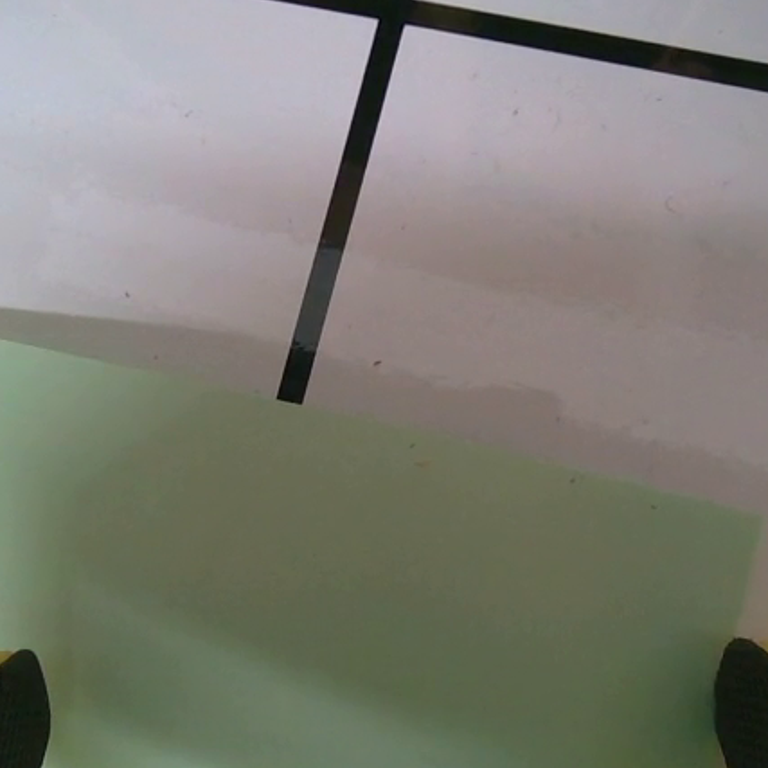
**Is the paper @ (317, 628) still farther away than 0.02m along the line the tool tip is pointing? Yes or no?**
no

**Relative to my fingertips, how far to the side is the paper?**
0.009m to the left

